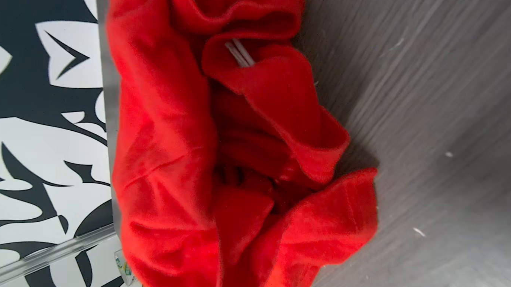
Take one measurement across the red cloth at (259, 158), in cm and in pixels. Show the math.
Physical size ≈ 12.0 cm
Opposite edges: (114, 164), (341, 156)
Size in the image = √((341 - 114)² + (164 - 156)²) = 227 px
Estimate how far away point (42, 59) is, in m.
0.416
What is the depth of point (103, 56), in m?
0.416
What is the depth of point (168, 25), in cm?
11.6
